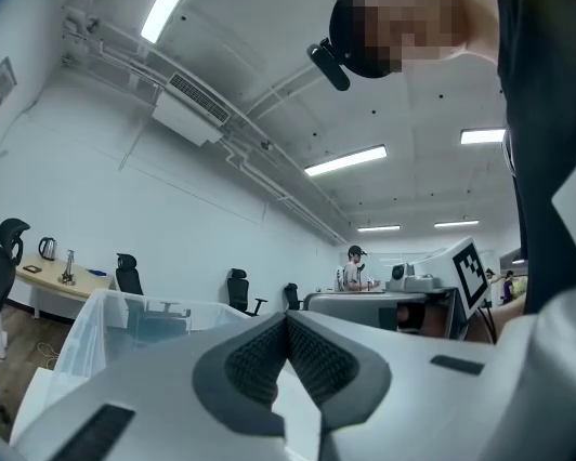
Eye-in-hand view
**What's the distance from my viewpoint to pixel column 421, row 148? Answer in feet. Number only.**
8.1

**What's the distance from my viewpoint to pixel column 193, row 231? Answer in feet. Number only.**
7.9

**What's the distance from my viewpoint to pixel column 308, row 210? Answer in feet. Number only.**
12.7

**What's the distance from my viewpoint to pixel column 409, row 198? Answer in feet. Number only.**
13.9

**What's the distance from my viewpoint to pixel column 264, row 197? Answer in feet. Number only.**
11.8

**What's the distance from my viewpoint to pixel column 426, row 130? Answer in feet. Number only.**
6.8

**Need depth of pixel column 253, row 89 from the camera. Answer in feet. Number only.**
6.2

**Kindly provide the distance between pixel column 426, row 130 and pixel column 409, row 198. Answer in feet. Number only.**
8.7

